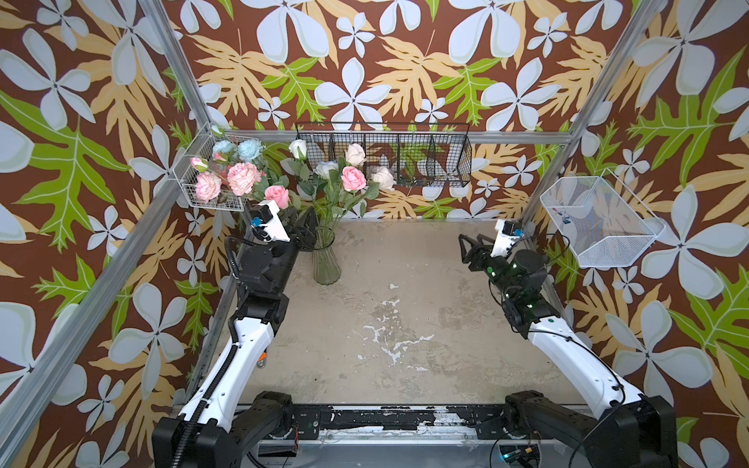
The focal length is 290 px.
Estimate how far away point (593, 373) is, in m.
0.458
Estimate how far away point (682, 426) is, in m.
0.614
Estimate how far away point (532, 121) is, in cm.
93.0
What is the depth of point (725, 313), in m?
0.538
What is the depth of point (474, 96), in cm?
86.6
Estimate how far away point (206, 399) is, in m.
0.416
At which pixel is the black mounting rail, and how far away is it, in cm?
(300, 421), 75.4 cm
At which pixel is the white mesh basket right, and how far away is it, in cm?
(602, 226), 83.4 cm
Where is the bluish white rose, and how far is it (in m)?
(322, 168), 0.817 m
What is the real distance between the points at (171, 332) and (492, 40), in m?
1.158
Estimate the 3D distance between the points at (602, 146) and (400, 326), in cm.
81.8
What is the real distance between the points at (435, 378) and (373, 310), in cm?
28.3
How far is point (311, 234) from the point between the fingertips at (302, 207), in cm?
7.6
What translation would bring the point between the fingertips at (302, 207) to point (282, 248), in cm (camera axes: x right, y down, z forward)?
-2.6, 9.6, -7.0
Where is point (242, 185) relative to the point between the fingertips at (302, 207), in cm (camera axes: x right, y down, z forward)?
-12.2, -4.1, -4.6
